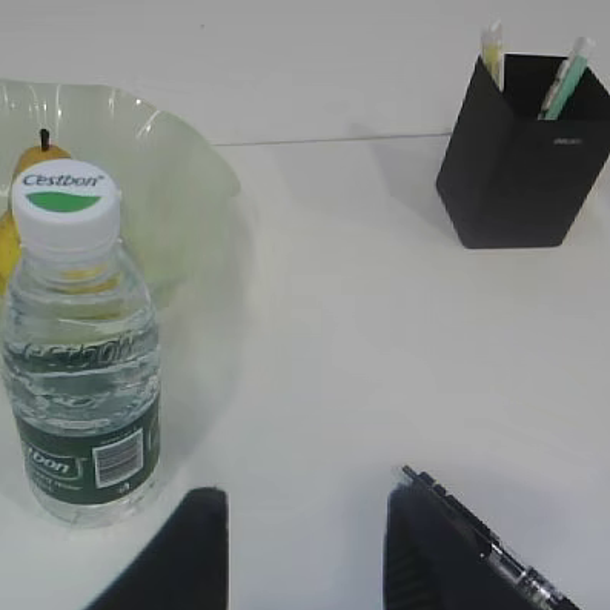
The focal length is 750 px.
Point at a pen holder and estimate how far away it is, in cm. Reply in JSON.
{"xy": [518, 172], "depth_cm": 46.8}
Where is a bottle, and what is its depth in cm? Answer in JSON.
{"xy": [79, 349], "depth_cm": 26.0}
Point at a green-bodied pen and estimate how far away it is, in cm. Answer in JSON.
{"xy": [570, 72], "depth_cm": 48.6}
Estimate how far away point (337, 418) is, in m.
0.41
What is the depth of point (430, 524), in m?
0.10
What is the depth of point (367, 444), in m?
0.40
